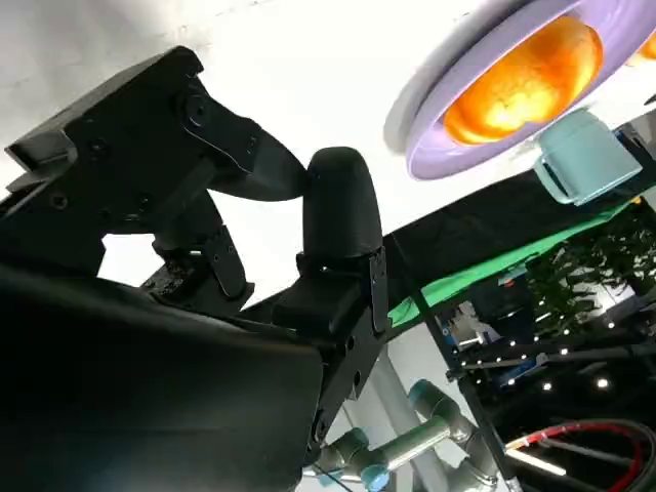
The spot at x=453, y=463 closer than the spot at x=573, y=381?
yes
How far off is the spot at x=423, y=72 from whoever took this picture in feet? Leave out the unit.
0.8
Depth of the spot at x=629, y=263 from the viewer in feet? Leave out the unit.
12.3
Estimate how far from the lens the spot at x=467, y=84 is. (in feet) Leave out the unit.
0.7
